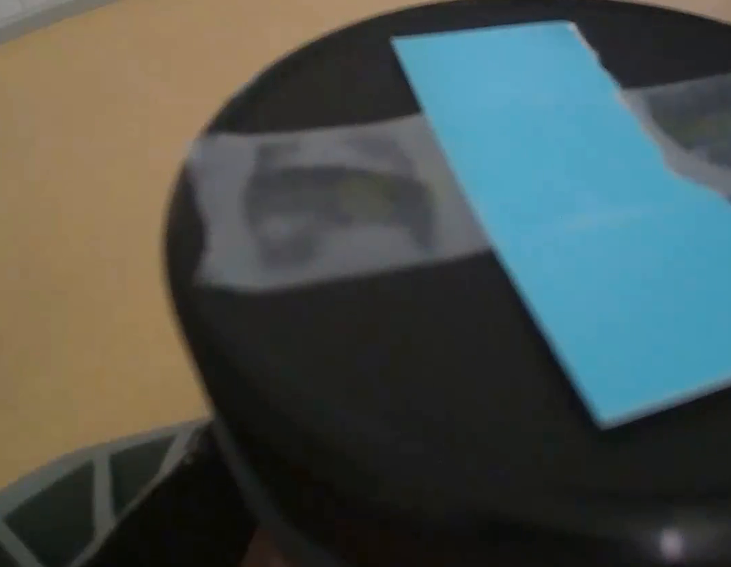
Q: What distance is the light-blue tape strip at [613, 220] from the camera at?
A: 4.7 centimeters or so.
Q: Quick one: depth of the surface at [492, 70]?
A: The depth is 6.2 centimeters.
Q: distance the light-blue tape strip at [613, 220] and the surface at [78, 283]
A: They're about 15.0 centimeters apart.
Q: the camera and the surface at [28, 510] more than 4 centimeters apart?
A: Yes.
